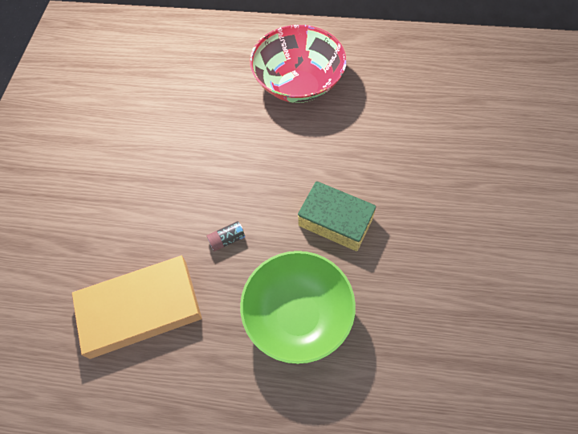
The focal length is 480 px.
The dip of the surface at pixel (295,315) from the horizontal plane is 0°.
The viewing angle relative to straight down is 27°.
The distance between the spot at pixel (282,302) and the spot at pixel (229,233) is 122mm.
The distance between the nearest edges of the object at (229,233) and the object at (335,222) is 80mm.
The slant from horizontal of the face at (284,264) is 64°.
